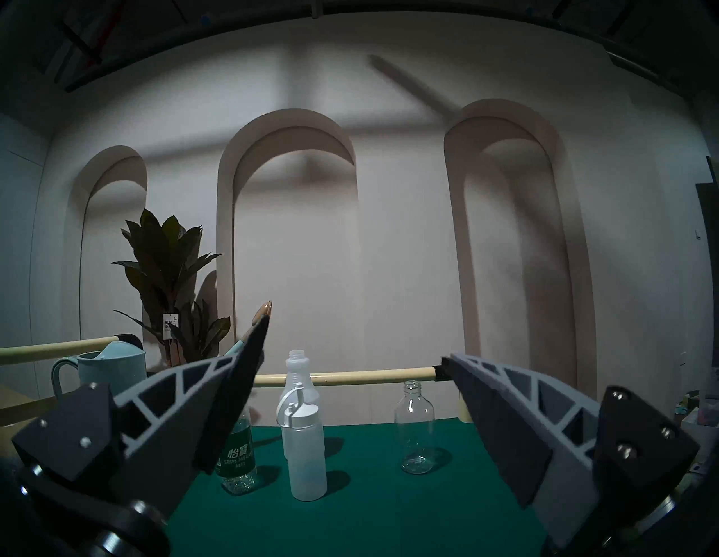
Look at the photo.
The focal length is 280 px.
Question: Tell me the distance between the camera and the spot at <515, 298>. Use feet. Just the number.
Answer: 5.2

Question: Which is the far one, the spot at <284, 273> or the spot at <427, 424>?
Answer: spot at <284, 273>

Question: Judging from the image, how far is the spot at <192, 291> from the spot at <423, 98> (feet)? Just the number.
Answer: 5.7

Question: Could you check which is nearer to the camera, the spot at <364, 547> or the spot at <423, 98>?
Answer: spot at <364, 547>

Question: Depth reading at the spot at <192, 291> (feet)? Just the number.
Answer: 4.7

Question: Estimate the true distance between the spot at <284, 273> and the spot at <102, 162>. Use feet. Just the number.
Answer: 5.4

